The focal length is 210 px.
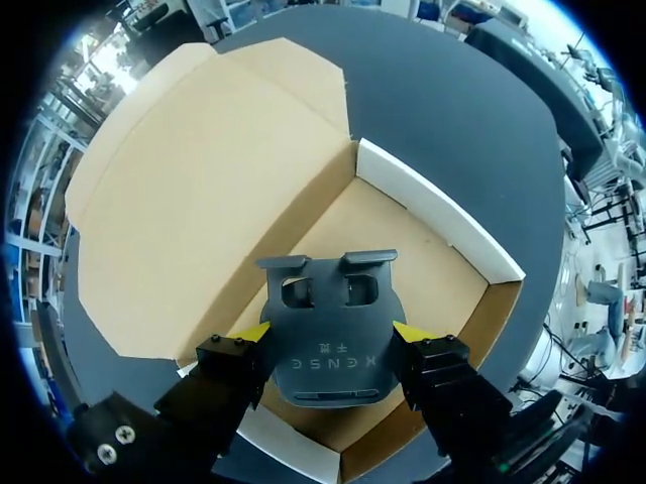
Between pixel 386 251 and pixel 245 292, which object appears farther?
pixel 245 292

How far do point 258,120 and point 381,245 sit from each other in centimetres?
11.9

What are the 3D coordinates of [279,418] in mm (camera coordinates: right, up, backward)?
(-44, -138, -128)

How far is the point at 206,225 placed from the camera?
0.107 meters

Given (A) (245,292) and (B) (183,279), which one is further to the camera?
(A) (245,292)

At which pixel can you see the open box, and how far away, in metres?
(444, 230), 0.137 metres

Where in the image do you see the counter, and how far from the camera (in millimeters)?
(464, 112), 172 millimeters

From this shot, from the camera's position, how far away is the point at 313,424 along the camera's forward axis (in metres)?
0.128

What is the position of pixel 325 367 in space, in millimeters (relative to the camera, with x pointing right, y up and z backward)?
(-4, -59, -95)

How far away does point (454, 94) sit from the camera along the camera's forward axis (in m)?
0.178

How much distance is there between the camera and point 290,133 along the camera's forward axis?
0.114 metres

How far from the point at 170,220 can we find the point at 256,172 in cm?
6.2

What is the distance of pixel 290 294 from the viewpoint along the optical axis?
4.25 inches

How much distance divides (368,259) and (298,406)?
13.2 centimetres

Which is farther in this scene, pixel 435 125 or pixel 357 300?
pixel 435 125

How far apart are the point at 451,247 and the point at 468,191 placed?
0.193ft

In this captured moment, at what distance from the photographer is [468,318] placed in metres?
0.135

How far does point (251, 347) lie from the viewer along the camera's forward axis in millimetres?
77

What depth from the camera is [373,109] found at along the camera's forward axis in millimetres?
174

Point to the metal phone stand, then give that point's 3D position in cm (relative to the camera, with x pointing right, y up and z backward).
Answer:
(328,353), at (-0.2, -5.1, -9.7)
